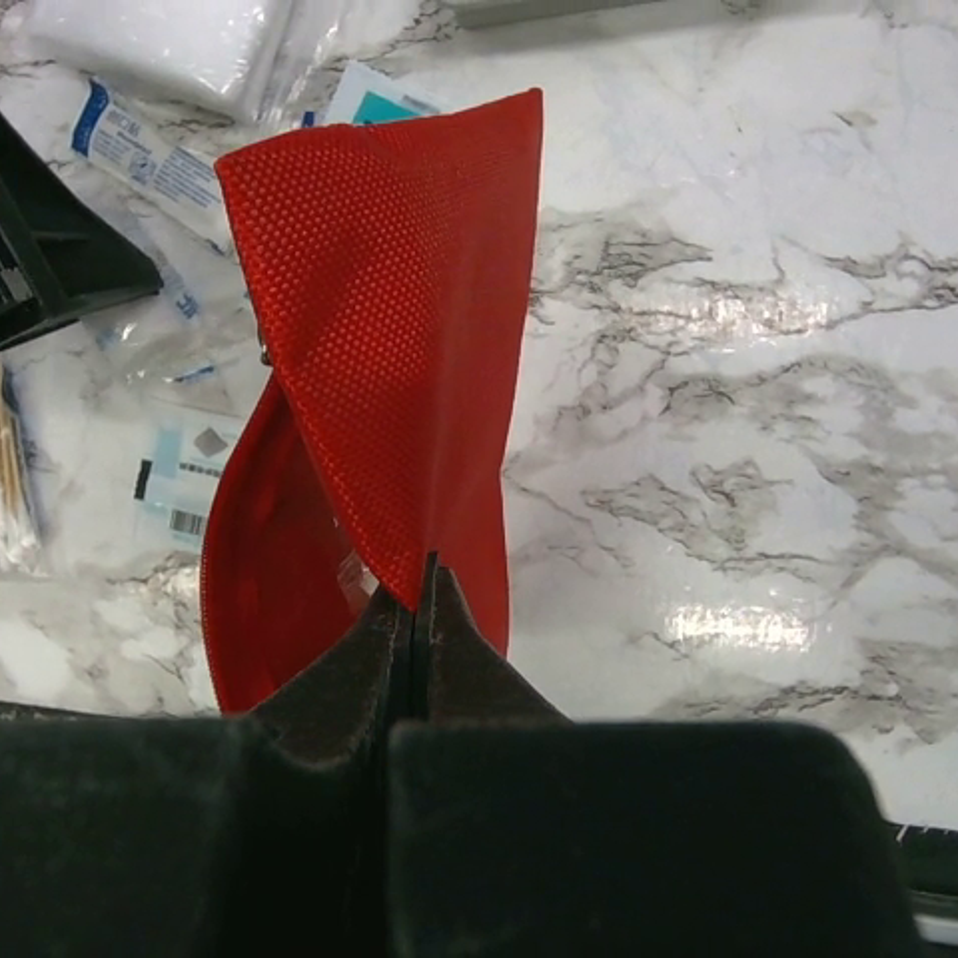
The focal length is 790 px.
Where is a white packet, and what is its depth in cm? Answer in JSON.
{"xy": [114, 138], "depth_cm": 30.9}
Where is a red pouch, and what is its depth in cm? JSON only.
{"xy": [384, 238], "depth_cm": 10.9}
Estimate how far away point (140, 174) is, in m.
0.31
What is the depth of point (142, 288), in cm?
28.9
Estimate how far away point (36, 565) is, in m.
0.34
